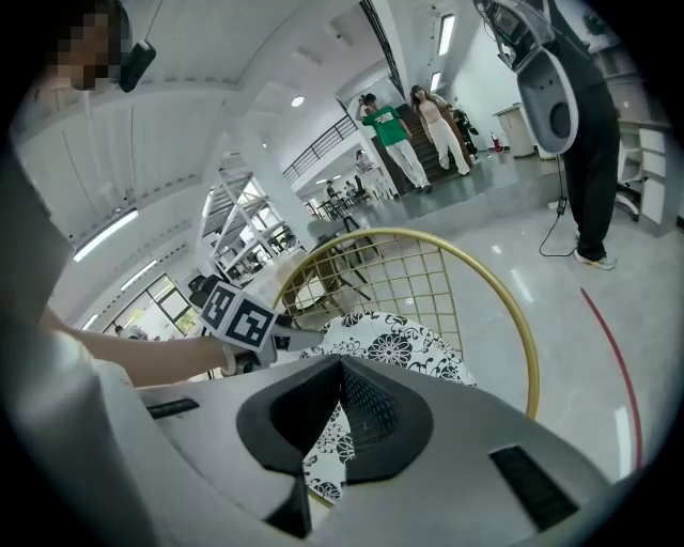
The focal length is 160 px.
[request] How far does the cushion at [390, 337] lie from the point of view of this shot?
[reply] Approximately 28.5 centimetres.
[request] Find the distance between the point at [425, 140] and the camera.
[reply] Approximately 300.0 centimetres.
